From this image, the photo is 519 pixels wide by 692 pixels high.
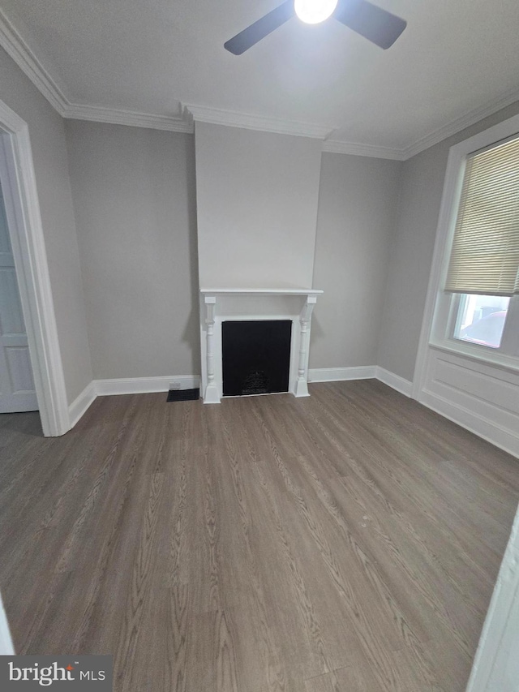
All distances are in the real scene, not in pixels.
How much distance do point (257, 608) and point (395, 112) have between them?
354cm

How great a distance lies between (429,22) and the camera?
157 centimetres

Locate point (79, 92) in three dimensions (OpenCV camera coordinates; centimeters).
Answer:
(-142, -200, 225)

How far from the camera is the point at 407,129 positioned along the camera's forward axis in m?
2.72

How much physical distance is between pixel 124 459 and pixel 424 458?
2.23 metres

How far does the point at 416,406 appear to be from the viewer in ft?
9.83

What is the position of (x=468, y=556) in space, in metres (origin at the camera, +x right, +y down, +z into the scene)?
(1.04, 1.05, 1.43)

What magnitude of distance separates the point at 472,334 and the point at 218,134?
295cm

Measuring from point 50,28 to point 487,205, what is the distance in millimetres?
3294

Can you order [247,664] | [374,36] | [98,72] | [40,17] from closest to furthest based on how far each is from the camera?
[247,664] → [374,36] → [40,17] → [98,72]

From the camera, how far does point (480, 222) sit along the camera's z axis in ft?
8.07

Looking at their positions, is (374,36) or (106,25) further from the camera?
(106,25)

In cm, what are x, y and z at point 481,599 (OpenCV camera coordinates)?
(96, 109, 123)

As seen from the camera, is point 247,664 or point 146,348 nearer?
point 247,664

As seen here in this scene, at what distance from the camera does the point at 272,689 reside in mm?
952

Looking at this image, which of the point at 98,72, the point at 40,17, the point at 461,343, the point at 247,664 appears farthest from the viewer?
the point at 461,343

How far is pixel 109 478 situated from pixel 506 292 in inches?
126

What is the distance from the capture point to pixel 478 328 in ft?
8.43

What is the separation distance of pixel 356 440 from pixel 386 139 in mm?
2991

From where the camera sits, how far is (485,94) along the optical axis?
2172 mm

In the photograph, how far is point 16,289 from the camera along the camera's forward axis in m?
2.42

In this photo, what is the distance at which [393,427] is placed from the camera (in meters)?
2.58

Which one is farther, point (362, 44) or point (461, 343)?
point (461, 343)
